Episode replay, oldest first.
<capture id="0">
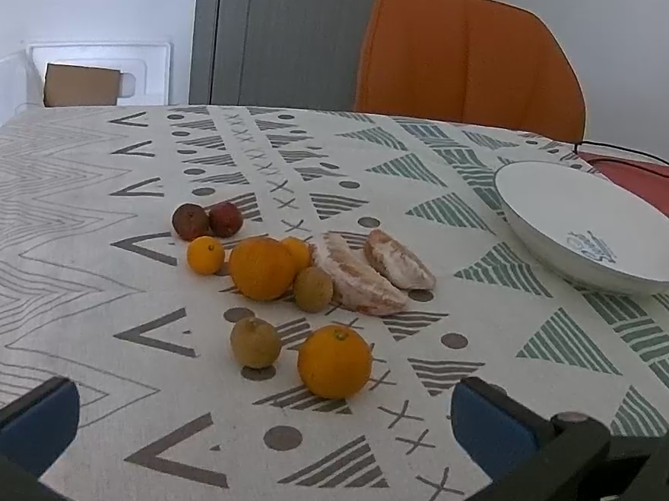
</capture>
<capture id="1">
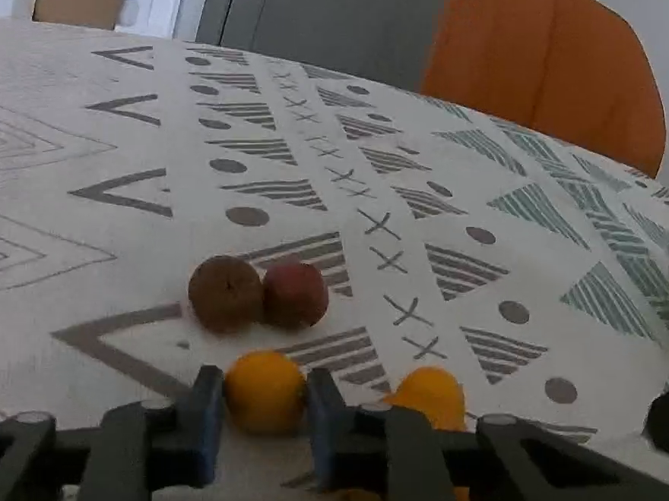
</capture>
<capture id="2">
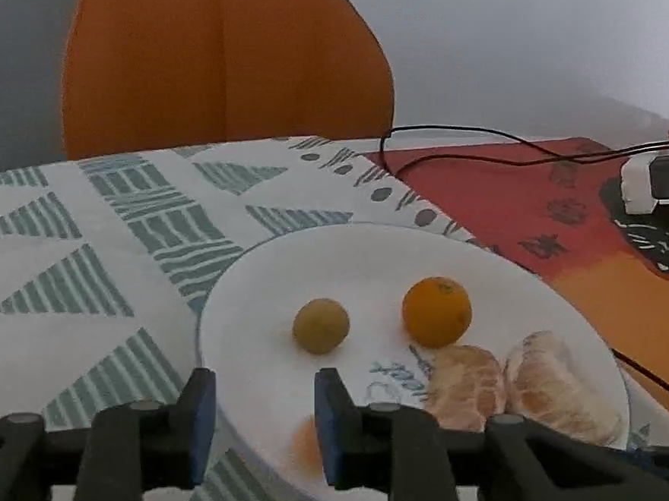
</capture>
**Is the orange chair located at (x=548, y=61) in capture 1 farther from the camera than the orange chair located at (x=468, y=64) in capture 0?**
no

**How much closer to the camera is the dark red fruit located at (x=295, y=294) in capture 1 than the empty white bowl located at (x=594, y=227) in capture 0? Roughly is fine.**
11 inches

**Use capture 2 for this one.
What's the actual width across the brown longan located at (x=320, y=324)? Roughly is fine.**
1 inch

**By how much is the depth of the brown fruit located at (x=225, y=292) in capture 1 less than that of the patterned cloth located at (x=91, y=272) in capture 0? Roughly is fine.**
6 inches

